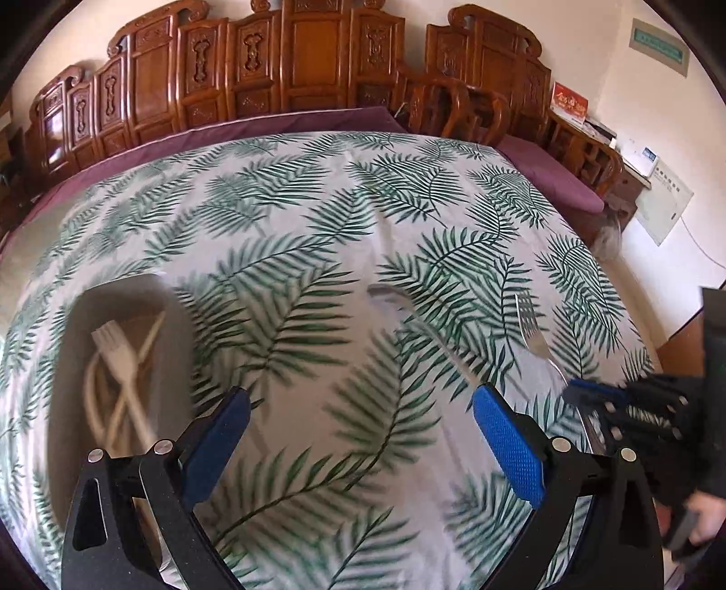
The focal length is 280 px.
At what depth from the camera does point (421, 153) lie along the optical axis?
0.436 meters

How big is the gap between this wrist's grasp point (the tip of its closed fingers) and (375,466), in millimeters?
76

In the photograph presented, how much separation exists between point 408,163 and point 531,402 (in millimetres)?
381

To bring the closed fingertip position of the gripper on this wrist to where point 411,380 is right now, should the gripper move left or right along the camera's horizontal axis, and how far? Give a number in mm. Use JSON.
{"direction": "right", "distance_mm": 37}

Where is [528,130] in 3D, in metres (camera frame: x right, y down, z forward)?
(0.837, -0.897, 1.008)

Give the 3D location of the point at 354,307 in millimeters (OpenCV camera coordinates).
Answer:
(-7, -1, 232)

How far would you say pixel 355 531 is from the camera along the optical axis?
13.5cm

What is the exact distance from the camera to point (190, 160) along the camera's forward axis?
1.257ft

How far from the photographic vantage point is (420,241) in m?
0.290

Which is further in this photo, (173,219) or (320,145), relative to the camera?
(320,145)

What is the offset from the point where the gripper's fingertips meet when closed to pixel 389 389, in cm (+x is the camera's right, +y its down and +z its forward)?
(2.0, 2.3, 6.4)

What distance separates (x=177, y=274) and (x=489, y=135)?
76.2 centimetres

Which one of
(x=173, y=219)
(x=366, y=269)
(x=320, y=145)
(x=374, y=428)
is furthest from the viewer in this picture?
(x=320, y=145)

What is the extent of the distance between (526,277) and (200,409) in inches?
13.33

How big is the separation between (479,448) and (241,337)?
201 millimetres

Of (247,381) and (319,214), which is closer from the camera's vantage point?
(247,381)

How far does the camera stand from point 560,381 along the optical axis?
0.207 meters

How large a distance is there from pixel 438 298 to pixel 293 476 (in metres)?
0.188

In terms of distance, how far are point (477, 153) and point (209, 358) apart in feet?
1.944

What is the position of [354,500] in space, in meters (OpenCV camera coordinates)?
(-0.005, 0.122, 0.148)

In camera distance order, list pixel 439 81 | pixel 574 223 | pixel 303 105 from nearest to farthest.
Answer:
pixel 439 81 → pixel 574 223 → pixel 303 105

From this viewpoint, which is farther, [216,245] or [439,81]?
[439,81]

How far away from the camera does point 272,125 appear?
0.752 meters

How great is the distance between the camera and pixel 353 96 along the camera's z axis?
876 mm

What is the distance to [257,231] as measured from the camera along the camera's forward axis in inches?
10.95

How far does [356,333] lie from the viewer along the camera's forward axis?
219 millimetres

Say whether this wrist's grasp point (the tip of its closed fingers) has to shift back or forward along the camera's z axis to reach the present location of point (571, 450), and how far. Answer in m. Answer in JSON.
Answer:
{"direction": "back", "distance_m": 0.069}
